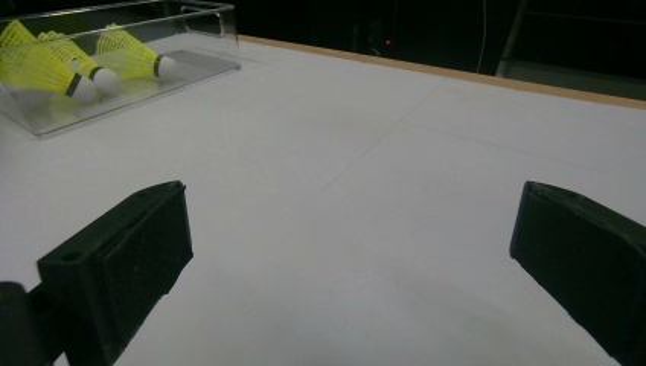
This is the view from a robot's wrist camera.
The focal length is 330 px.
Can you measure the box at 182,29 to the yellow shuttlecock at 124,55?
(a) 7.3 centimeters (b) 4.7 centimeters
Answer: a
From the image, estimate how long the yellow shuttlecock at 124,55 really is.
(a) 7.1 centimeters (b) 14.7 centimeters
Answer: a
The yellow shuttlecock at 124,55 width?
(a) 9.5 centimeters (b) 3.9 centimeters (c) 6.1 centimeters
Answer: b
